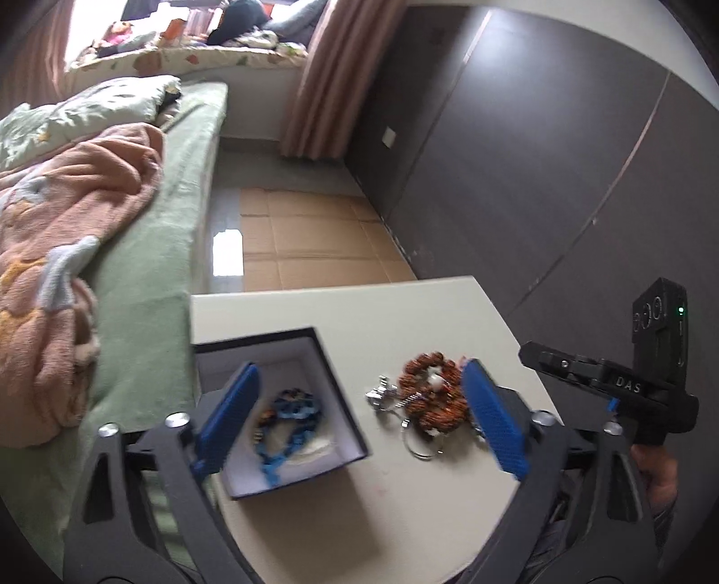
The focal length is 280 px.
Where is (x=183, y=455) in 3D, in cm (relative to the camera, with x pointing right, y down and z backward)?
(-4.8, 4.5, -5.3)

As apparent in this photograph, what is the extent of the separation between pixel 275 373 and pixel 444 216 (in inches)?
36.94

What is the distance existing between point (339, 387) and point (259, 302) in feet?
0.49

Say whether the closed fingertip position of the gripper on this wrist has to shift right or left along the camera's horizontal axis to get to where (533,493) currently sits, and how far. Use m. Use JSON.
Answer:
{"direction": "right", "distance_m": 0.042}

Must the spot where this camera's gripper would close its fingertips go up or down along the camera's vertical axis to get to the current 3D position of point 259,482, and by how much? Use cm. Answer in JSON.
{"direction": "down", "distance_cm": 12.1}

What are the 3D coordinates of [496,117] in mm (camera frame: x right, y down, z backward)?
(468, -585, -727)

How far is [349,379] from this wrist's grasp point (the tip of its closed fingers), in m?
0.16

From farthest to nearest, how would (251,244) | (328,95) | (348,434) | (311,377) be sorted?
(328,95), (251,244), (311,377), (348,434)

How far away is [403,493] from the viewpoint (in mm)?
206

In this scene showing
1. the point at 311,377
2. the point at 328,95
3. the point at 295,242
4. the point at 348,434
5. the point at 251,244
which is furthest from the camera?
the point at 328,95

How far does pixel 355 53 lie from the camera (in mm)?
1090

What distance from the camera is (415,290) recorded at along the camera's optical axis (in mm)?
403

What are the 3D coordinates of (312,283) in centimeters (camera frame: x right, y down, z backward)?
(-16.6, -1.7, -96.7)

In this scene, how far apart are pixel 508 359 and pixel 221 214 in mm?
1135

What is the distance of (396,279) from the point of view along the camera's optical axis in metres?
1.12

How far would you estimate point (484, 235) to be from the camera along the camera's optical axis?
0.85 meters

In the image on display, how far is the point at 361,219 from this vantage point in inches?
53.04

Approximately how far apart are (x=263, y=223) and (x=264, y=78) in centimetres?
91.4

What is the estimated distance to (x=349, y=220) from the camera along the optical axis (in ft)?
4.31

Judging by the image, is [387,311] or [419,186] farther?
[419,186]

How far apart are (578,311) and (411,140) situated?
1.00m

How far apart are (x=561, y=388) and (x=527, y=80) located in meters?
0.97

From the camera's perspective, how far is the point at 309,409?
0.22 metres

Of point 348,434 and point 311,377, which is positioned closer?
point 348,434

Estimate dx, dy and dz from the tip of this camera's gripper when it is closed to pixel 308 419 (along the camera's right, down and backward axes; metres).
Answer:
(-0.044, 0.077, -0.085)

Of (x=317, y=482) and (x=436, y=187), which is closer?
(x=317, y=482)

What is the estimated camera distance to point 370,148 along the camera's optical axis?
1.46m
